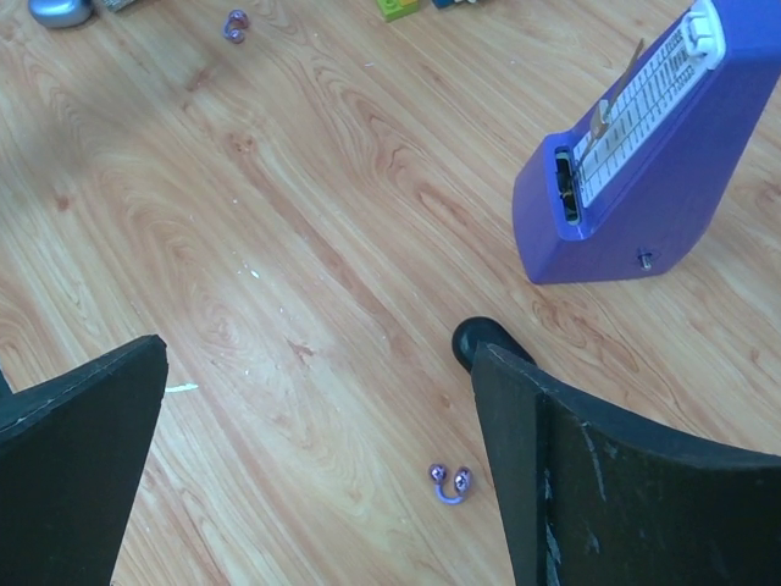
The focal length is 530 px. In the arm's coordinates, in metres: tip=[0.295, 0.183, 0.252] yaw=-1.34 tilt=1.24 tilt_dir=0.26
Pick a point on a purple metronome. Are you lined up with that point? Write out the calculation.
Purple metronome: at (655, 147)
Going straight down, the gripper lands at: (367, 432)
Error right in the image: about 0.155 m
Error up in the image: about 0.120 m
Image right, in the arm's axes = (cos(yaw), sin(yaw)) = (cos(-1.34), sin(-1.34)) = (0.229, -0.973)
Image up, in the arm's axes = (-sin(yaw), cos(yaw)) = (0.973, 0.229)
Move = error right * image right + error up * image up = 0.155 * (0.229, -0.973) + 0.120 * (0.973, 0.229) = (0.152, -0.123) m
Goal = tip + move = (0.295, 0.183) + (0.152, -0.123) = (0.447, 0.060) m
Length of the move = sqrt(0.152^2 + (-0.123)^2) = 0.196 m
Lined up (within 0.02 m)? 0.196 >= 0.02, so no
